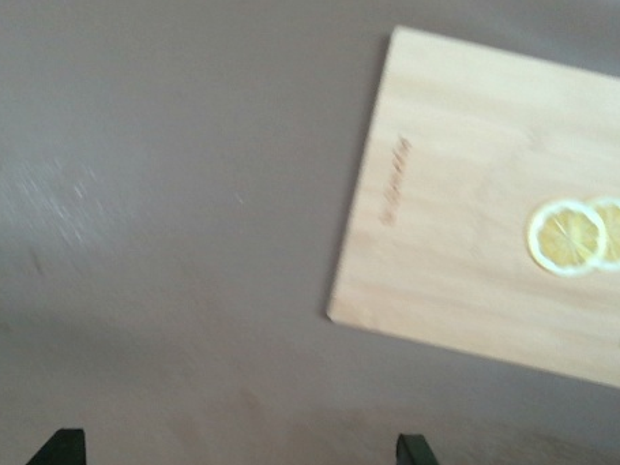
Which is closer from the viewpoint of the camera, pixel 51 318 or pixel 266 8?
pixel 51 318

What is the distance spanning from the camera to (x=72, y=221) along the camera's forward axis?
42.4cm

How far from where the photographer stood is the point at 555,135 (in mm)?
437

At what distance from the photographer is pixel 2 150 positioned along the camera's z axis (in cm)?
42.4

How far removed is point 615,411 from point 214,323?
0.335 meters

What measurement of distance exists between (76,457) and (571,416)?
16.42 inches

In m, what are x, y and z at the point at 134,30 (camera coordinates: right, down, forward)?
(-0.146, -0.167, 0.438)

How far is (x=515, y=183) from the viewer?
0.432 metres

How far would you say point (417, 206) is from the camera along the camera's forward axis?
42.8 centimetres

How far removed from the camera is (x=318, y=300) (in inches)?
16.94

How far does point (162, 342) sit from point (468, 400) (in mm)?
253

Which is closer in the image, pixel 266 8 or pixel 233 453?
pixel 233 453

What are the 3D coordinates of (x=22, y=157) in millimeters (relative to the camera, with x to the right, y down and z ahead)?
(-238, -62, 425)

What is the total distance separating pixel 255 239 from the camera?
1.413ft

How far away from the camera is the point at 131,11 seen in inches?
17.29

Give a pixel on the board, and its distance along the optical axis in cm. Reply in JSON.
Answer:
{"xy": [462, 190], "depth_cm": 43.0}

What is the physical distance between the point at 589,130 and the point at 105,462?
0.474 metres
